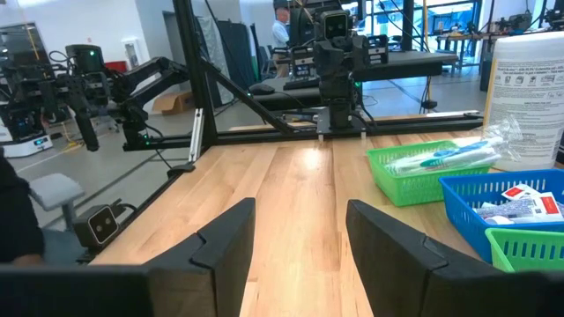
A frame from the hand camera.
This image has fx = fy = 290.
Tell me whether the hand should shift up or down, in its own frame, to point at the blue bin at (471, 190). down
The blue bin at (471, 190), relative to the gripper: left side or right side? right
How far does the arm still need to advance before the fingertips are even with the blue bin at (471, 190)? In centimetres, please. 23.9 cm
